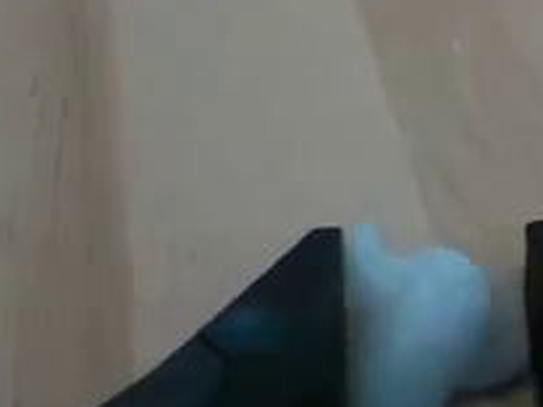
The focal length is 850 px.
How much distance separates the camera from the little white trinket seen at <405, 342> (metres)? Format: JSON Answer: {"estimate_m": 0.097}
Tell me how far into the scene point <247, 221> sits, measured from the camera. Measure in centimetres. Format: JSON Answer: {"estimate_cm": 11.2}
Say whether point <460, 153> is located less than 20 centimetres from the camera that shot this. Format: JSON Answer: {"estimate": true}
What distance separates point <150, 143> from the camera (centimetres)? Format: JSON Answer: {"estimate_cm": 12.0}
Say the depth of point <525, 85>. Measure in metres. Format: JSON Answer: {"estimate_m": 0.116}
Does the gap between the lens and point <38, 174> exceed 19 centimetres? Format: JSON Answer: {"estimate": false}
